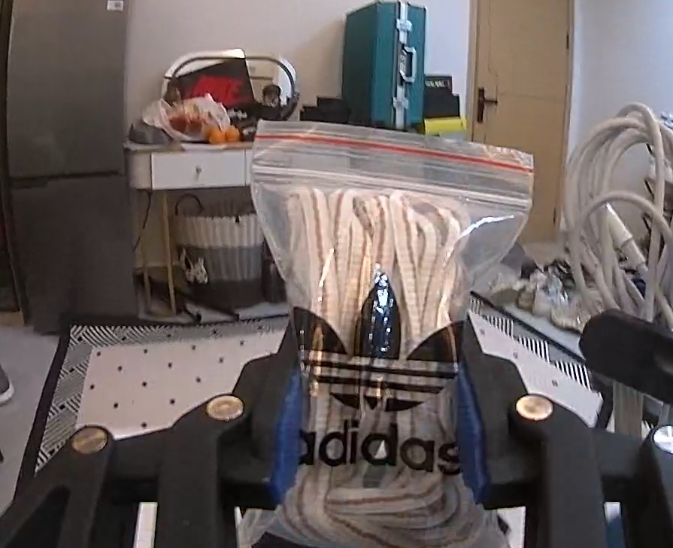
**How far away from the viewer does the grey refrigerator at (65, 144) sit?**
4.6 feet

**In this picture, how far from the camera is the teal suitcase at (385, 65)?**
6.0 feet

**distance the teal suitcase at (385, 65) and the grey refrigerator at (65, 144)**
4.4 feet

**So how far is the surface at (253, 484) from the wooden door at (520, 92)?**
10.0 feet

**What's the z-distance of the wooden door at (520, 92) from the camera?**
8.6 feet

